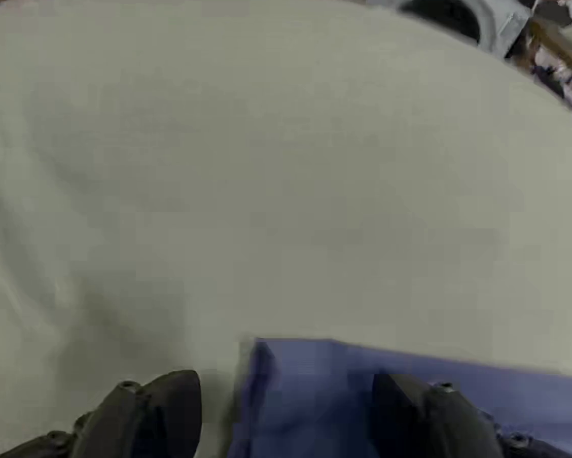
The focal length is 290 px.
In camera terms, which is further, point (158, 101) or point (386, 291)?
point (158, 101)

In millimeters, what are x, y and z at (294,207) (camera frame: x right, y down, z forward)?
(3, -9, 117)

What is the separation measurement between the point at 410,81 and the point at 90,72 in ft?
0.72

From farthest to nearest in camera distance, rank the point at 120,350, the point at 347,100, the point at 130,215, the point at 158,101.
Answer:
the point at 347,100 > the point at 158,101 > the point at 130,215 > the point at 120,350

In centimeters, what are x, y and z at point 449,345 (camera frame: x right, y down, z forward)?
(6.8, 4.8, 10.2)

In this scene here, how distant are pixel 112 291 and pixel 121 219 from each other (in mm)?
28

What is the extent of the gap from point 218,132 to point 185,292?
75mm

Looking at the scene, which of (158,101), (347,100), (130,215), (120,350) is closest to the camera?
(120,350)

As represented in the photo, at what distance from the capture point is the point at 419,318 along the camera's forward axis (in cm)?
10.5

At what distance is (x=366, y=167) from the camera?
13.6 centimetres

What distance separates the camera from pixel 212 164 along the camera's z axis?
0.388 ft

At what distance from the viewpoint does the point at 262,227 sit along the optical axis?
0.11 m

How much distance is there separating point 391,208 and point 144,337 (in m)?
0.11

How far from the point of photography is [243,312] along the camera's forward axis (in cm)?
9.4

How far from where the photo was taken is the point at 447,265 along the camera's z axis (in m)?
0.12

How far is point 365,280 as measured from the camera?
0.11 meters

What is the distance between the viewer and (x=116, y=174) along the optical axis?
107 millimetres

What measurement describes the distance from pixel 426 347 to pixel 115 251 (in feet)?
0.41

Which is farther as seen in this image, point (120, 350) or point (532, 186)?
point (532, 186)

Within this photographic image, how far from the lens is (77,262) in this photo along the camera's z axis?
0.09 m

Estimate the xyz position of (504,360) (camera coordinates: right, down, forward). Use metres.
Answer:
(0.105, 0.061, 0.103)

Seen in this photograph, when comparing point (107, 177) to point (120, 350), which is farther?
point (107, 177)
